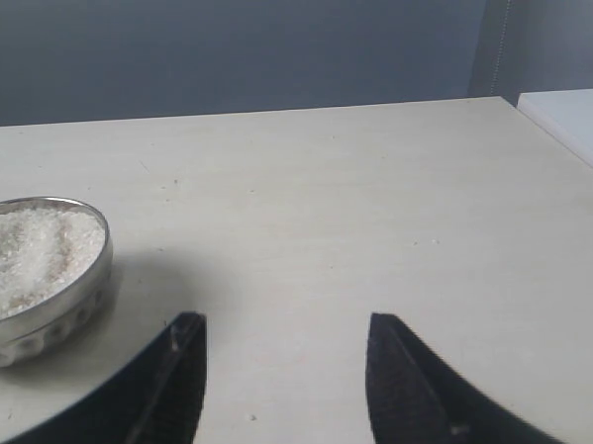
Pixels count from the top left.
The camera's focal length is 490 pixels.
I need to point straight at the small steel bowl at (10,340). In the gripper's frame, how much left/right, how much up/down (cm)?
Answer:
left 15.8 centimetres, then down 9.3 centimetres
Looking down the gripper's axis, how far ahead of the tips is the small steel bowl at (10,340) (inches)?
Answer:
5.5 inches
